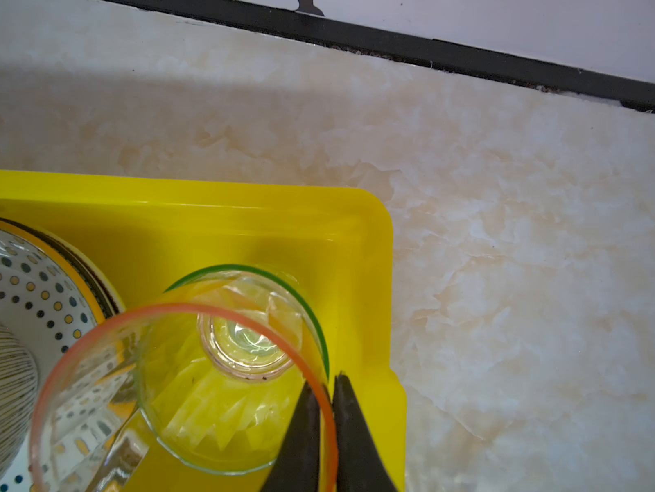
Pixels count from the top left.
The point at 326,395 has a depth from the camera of 0.084 meters.
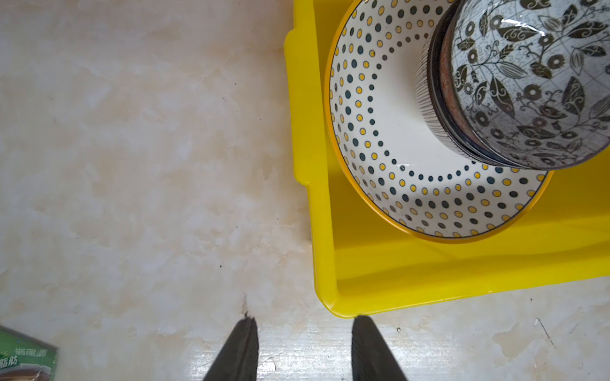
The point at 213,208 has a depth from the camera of 0.279 meters.
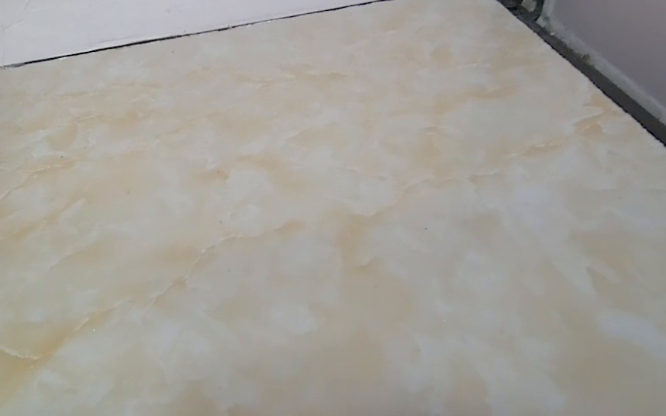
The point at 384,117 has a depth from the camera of 0.328 meters.
